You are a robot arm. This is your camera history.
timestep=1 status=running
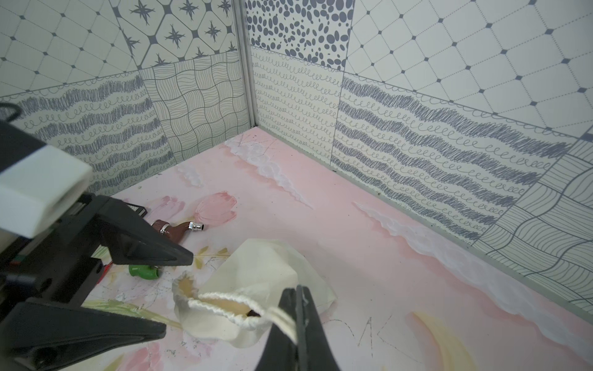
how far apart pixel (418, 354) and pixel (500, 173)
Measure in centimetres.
33.8 centimeters
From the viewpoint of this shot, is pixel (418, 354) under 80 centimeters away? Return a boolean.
true
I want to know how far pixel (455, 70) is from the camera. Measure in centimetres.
36.8 centimeters
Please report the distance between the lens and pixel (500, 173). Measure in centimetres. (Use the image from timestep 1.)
39.0 centimeters
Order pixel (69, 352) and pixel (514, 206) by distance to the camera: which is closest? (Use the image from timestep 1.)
pixel (69, 352)
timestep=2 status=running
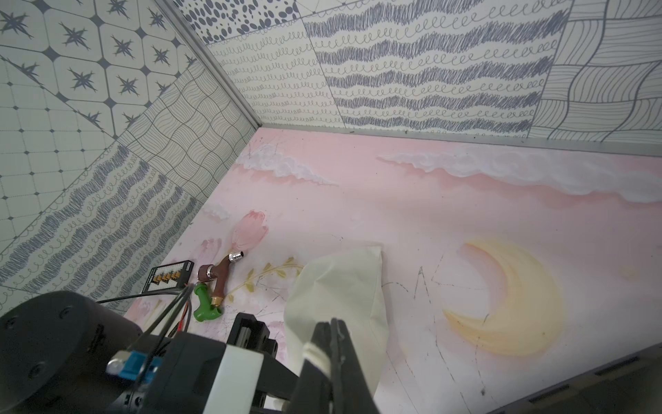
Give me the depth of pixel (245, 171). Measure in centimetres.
74.2 centimeters
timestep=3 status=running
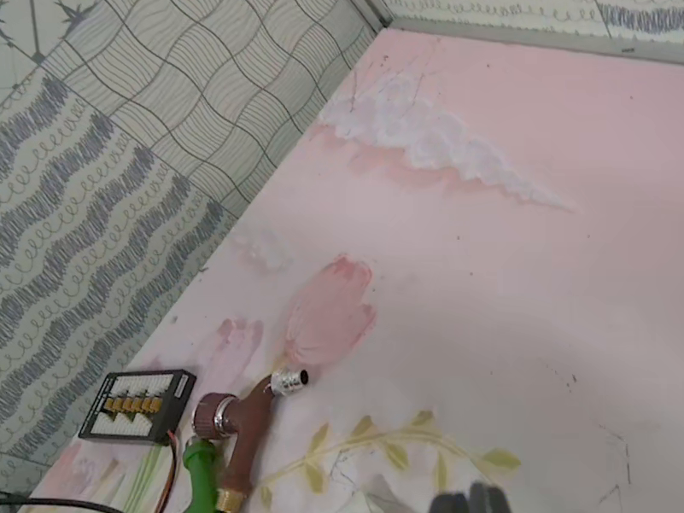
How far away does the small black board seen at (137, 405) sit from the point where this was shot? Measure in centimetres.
67.5 centimeters
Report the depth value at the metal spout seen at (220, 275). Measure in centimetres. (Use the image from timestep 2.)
52.8 centimeters
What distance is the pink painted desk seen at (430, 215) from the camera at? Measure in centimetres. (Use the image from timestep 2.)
42.8 centimeters
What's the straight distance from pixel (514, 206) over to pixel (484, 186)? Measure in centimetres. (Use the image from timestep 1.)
5.7 centimeters
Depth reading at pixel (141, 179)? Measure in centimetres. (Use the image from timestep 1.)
67.3 centimeters
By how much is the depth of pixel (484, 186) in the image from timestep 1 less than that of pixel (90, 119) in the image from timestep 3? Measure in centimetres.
28.9 centimeters
